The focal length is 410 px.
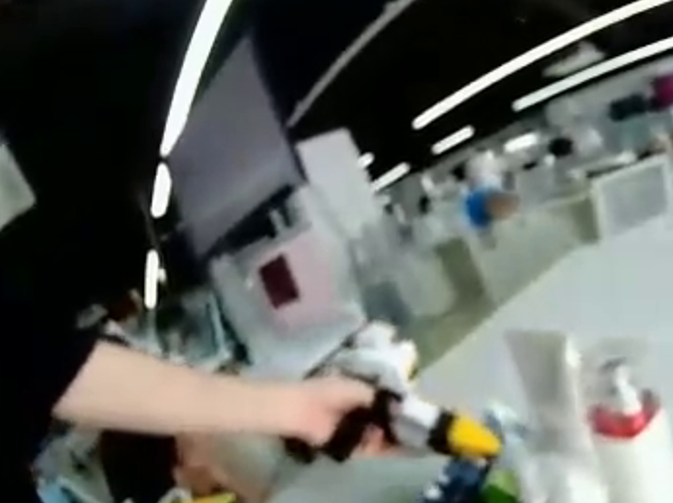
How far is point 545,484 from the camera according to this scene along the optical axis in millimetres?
197

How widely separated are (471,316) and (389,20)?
2583 millimetres

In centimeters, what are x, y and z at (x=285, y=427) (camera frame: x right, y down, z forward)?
(-5.8, 17.1, 38.7)

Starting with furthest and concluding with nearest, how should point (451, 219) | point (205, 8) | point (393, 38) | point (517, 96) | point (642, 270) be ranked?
point (517, 96) > point (393, 38) > point (451, 219) > point (205, 8) > point (642, 270)

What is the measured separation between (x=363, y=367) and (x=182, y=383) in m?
0.191

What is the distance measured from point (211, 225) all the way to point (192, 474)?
3.847 feet

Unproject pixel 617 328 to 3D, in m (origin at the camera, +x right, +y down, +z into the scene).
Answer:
(0.425, 0.110, 0.518)

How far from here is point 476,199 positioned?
305.3cm

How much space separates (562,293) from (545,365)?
671 millimetres

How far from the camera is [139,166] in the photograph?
3.487m

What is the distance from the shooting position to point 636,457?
0.170 metres

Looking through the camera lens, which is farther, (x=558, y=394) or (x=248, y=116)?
(x=248, y=116)

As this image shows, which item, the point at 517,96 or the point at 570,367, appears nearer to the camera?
the point at 570,367

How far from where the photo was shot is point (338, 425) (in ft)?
1.256

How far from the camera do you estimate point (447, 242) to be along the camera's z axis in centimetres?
343.4

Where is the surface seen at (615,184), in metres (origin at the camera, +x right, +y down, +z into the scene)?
(1.155, -0.337, 1.465)

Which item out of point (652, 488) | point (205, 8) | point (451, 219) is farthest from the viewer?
point (451, 219)

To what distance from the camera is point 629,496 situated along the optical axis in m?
0.177

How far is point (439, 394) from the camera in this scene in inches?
25.48

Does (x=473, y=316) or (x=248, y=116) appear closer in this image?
(x=248, y=116)

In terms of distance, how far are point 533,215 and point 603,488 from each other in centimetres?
257.6

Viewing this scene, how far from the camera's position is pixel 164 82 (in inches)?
105.19

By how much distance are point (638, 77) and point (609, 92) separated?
0.390 meters
